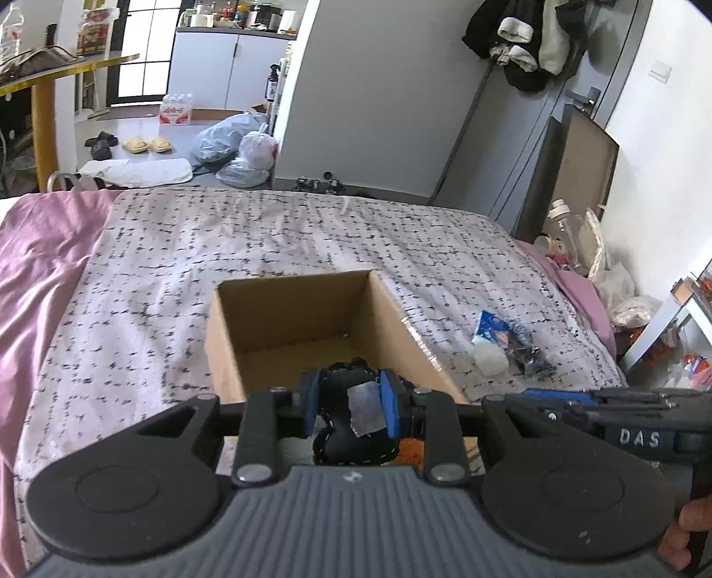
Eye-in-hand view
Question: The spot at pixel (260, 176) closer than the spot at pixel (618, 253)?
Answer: no

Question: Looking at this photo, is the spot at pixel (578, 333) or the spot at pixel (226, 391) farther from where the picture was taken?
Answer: spot at pixel (578, 333)

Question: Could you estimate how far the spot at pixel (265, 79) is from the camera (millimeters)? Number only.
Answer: 2049

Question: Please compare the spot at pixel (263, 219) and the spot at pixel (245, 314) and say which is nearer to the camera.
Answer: spot at pixel (245, 314)

